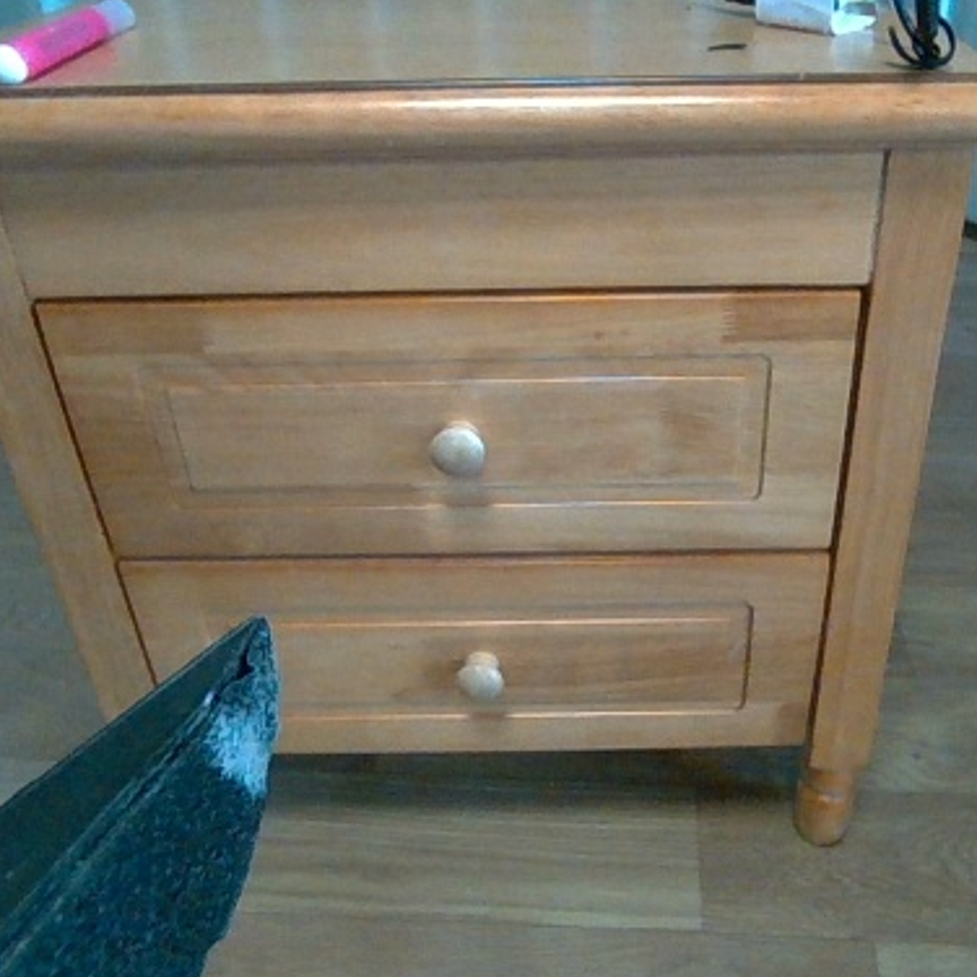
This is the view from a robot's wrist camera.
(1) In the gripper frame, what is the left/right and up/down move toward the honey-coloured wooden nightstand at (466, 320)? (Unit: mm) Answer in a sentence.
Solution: It's 67 millimeters to the left and 126 millimeters down.
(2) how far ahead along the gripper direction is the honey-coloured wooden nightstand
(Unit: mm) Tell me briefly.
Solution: 344 millimeters or so.
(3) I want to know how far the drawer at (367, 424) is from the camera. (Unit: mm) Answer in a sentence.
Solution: It's about 489 millimeters away.
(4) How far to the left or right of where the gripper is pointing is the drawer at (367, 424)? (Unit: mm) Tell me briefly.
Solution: Just about 117 millimeters to the left.
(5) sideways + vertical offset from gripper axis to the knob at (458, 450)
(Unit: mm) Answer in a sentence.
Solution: To line the gripper up with the knob at (458, 450) in its own frame, it should move 73 millimeters to the left and 185 millimeters down.
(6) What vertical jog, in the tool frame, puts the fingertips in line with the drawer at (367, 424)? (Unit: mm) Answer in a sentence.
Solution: In the tool frame, the vertical correction needed to align with the drawer at (367, 424) is 180 millimeters down.
